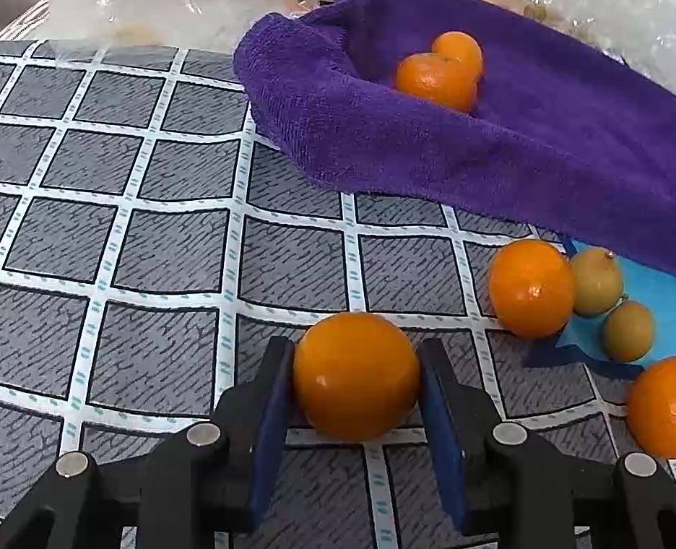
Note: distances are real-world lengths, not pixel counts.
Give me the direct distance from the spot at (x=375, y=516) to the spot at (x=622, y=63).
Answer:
About 38 cm.
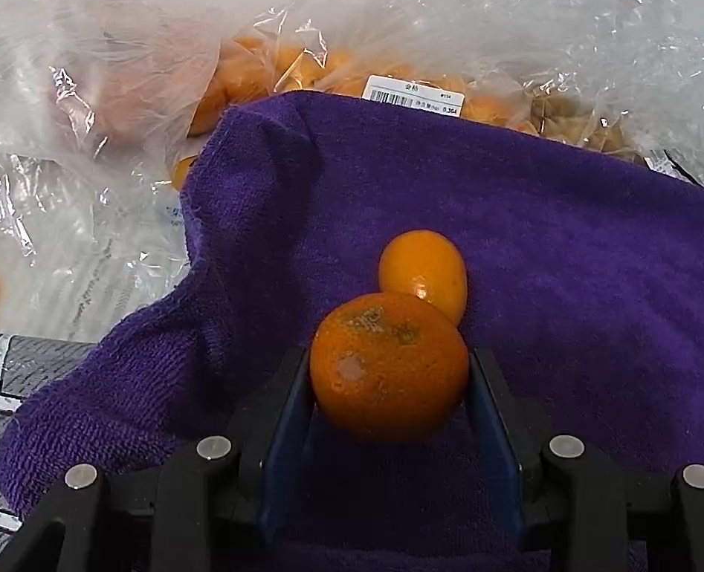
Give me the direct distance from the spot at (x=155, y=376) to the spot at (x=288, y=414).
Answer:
About 4 cm.
